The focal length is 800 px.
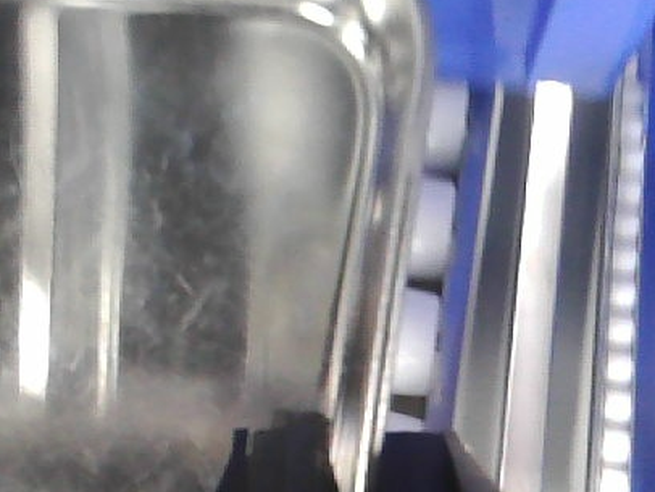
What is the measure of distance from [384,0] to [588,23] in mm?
71

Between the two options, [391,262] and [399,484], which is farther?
[391,262]

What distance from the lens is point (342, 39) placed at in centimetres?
21.7

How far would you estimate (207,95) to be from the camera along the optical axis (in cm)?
21.4

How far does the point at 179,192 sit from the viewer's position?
0.689 feet

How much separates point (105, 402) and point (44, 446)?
0.84 inches

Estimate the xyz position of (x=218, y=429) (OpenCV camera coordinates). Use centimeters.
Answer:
(-3.0, 5.0, 21.8)

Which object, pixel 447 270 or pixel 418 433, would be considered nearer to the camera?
pixel 418 433

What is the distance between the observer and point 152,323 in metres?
0.211

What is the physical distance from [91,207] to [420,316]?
0.371ft

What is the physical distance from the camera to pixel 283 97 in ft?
0.702

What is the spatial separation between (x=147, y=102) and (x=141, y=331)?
0.061m

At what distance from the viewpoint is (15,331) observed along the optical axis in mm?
230

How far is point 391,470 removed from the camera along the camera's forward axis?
102 mm

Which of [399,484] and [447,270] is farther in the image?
[447,270]

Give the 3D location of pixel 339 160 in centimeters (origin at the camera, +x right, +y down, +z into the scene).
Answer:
(0.3, -2.3, 21.4)

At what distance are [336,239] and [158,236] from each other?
0.046m

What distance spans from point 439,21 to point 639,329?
0.119 metres

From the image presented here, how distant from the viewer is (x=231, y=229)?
0.207m

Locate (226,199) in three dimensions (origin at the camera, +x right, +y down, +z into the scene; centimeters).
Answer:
(-2.6, -1.2, 20.8)

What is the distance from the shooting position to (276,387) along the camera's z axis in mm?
211
